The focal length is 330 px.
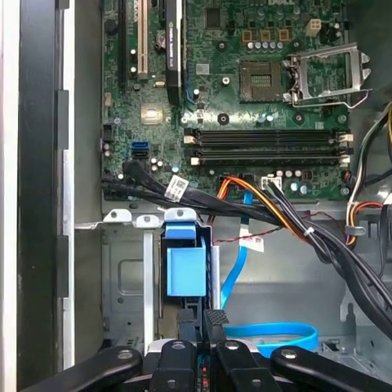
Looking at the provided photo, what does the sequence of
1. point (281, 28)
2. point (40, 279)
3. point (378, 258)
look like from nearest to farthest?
point (40, 279) < point (378, 258) < point (281, 28)

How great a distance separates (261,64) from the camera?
32.7 centimetres

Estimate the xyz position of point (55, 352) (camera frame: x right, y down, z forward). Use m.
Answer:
(-0.070, 0.078, 0.155)

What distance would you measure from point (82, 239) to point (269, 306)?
19.8cm

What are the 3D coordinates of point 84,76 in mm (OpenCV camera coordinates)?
(-94, -100, 266)

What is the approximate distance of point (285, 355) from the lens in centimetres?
10.9

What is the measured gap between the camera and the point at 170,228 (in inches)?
6.78

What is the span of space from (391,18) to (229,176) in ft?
0.607

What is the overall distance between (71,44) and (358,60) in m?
0.261

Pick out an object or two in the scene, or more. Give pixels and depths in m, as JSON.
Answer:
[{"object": "motherboard", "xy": [246, 107], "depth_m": 0.326}, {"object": "disk", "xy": [186, 270], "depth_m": 0.174}]

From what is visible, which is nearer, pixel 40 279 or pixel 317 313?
pixel 40 279

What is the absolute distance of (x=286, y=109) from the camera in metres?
0.327

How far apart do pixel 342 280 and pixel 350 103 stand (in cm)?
17.6

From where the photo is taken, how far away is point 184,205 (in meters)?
0.257

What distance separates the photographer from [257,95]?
326mm

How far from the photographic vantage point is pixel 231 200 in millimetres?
300

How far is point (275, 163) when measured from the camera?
1.019 feet

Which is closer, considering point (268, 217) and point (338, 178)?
point (268, 217)
